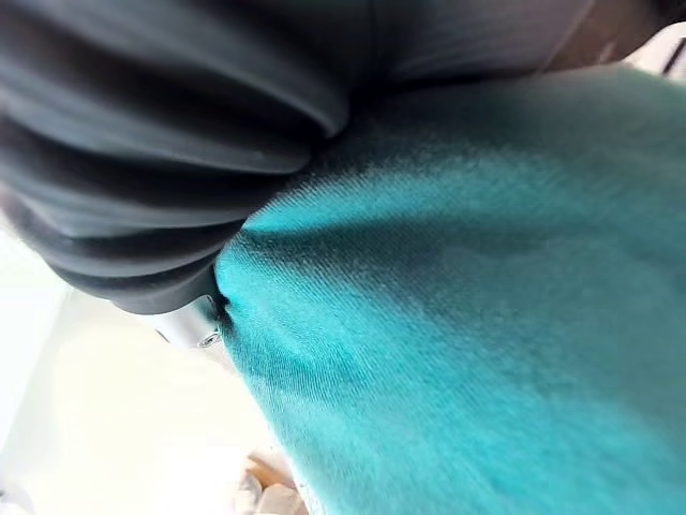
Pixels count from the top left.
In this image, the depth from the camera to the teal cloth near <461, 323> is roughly 6.1 cm.
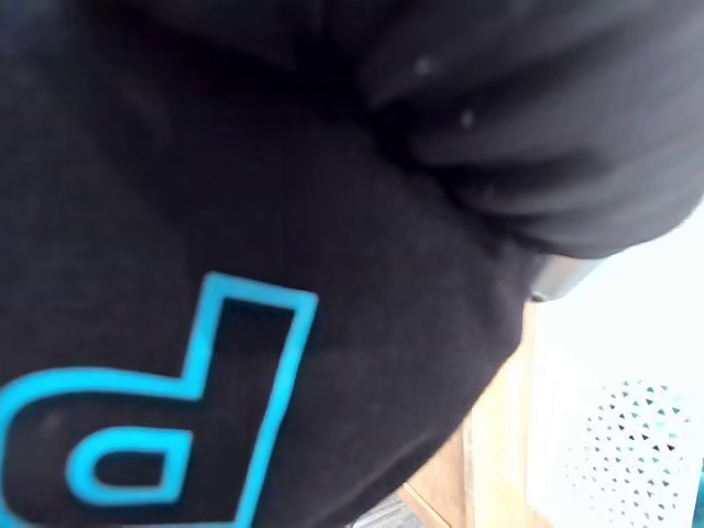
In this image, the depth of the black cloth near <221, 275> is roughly 5.5 cm.
